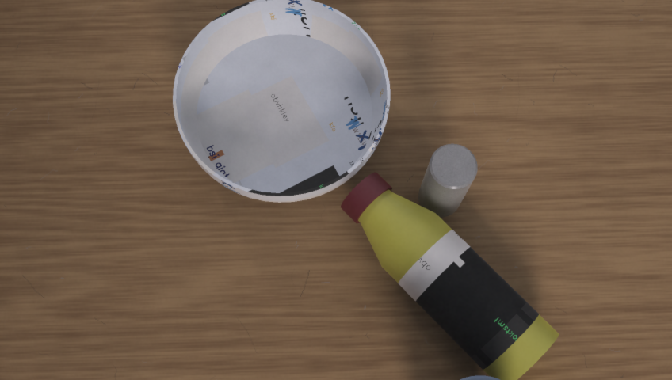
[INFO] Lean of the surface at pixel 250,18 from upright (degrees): 9 deg
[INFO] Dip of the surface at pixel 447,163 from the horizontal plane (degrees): 0 deg
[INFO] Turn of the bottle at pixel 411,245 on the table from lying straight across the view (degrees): 46 deg
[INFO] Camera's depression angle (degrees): 72 deg
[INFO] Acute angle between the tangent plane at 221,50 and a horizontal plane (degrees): 64 deg
